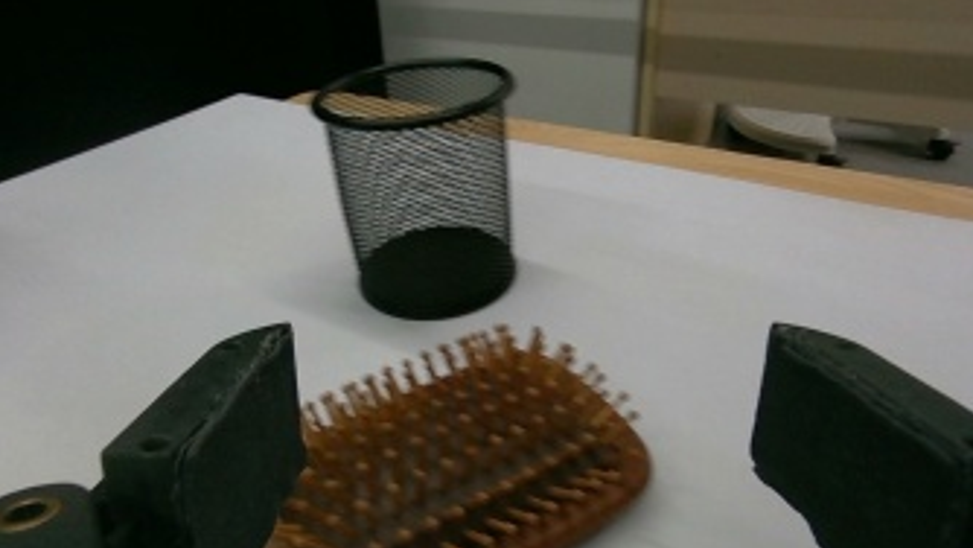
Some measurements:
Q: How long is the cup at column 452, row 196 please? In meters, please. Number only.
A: 0.126
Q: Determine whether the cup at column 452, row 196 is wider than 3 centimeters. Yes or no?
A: Yes.
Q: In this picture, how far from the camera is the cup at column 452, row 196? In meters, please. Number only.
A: 0.277
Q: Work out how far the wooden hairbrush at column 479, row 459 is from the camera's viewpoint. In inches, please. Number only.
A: 7.9
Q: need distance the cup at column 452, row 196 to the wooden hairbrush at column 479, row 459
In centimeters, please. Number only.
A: 12.5
